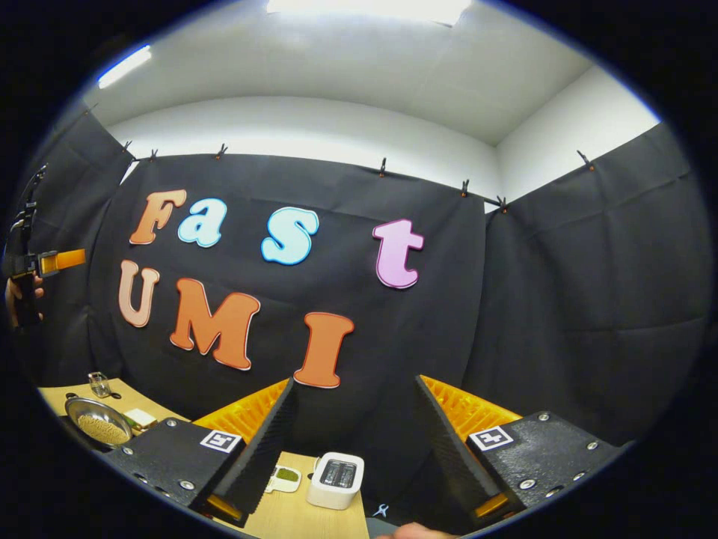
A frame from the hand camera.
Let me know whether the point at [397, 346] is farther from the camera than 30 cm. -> Yes.
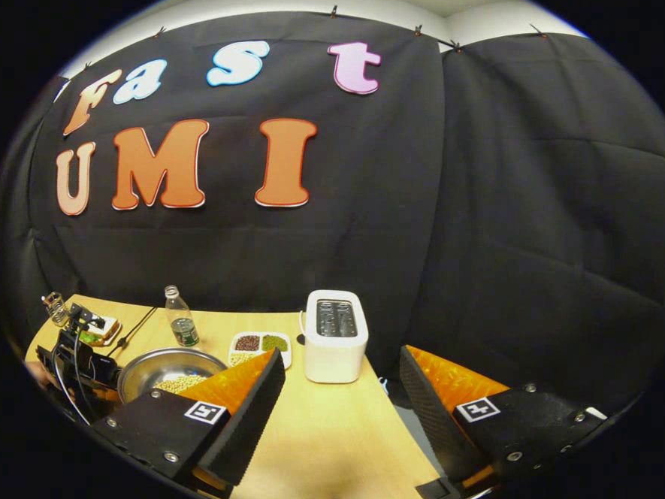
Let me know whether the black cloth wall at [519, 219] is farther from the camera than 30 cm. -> Yes.
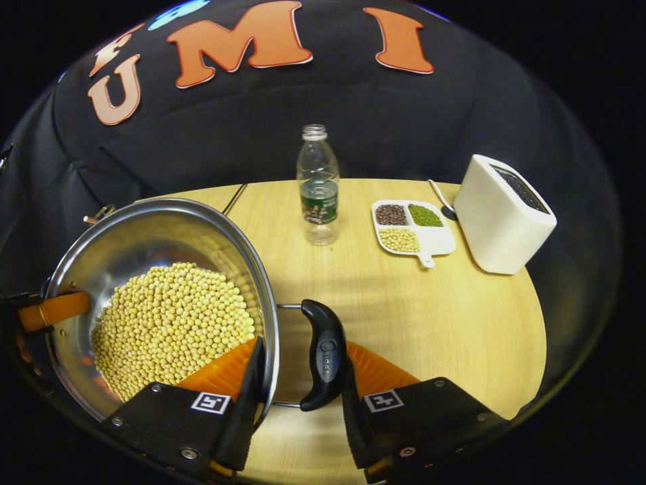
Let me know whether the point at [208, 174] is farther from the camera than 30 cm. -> Yes.
